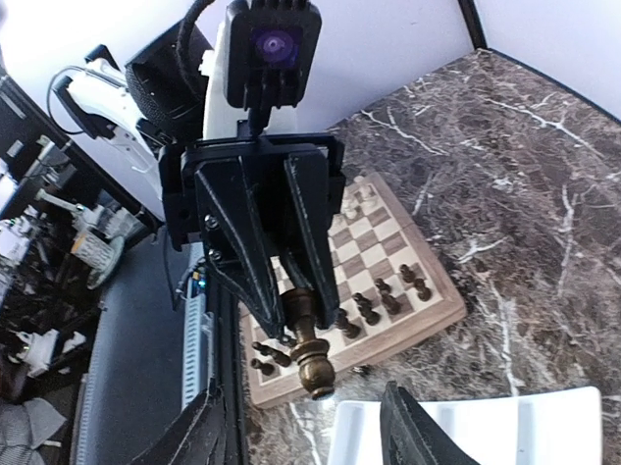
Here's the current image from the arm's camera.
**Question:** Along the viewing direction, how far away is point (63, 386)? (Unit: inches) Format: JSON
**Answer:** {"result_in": 27.5}

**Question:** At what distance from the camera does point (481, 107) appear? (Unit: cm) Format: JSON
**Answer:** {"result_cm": 54.3}

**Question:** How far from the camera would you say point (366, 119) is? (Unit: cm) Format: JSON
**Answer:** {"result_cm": 70.4}

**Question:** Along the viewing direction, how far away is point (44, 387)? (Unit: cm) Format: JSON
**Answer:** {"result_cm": 75.5}

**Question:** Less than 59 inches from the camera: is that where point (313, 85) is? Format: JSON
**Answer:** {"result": true}

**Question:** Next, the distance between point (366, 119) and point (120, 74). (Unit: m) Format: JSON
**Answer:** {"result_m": 0.517}

